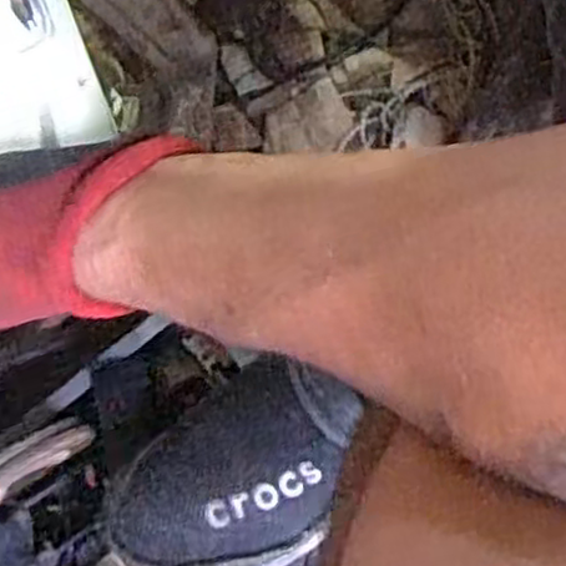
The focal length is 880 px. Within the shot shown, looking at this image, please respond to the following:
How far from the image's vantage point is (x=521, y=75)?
71.5 cm

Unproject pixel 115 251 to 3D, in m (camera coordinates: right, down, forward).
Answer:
(-0.054, -0.011, 0.290)

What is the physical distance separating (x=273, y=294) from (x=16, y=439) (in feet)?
1.327

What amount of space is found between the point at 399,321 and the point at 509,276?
0.110 feet

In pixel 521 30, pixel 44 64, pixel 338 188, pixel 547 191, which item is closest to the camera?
pixel 547 191

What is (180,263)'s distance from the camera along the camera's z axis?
270 mm

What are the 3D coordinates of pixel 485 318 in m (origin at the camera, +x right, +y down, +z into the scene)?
(0.045, 0.007, 0.196)

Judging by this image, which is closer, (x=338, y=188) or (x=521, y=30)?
(x=338, y=188)

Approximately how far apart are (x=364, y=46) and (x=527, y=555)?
2.004ft

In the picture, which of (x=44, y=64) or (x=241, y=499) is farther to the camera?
(x=241, y=499)

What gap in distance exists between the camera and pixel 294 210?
24.9cm

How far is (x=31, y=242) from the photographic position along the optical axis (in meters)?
0.304

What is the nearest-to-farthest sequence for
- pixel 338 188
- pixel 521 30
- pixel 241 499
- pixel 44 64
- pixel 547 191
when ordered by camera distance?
pixel 547 191 < pixel 338 188 < pixel 44 64 < pixel 241 499 < pixel 521 30

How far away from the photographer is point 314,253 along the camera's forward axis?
0.238m

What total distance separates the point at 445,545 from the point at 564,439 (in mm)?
41

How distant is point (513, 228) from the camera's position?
198 mm

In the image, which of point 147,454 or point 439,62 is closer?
point 147,454

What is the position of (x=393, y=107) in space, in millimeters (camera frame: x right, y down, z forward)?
(93, -147, 725)

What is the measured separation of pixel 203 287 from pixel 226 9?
555mm

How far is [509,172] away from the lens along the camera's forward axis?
0.693 feet

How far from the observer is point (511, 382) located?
7.57 inches

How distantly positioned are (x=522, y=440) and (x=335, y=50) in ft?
1.983

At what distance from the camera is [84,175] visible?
0.302m
